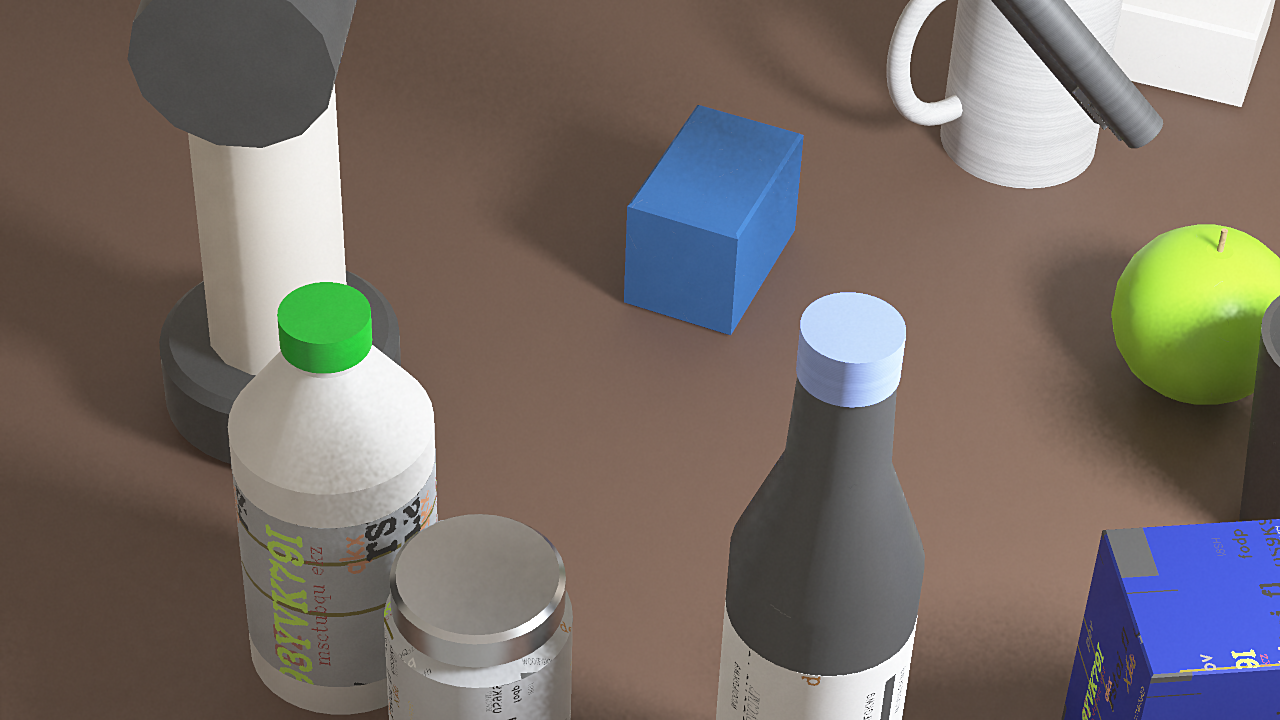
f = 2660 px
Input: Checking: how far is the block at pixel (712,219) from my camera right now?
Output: 1.060 m
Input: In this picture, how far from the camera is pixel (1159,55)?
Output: 1.211 m
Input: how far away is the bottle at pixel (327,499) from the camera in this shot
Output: 0.865 m
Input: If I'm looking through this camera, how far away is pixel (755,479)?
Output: 1.031 m
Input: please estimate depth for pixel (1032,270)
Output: 1.127 m
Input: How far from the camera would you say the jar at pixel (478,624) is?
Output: 0.830 m
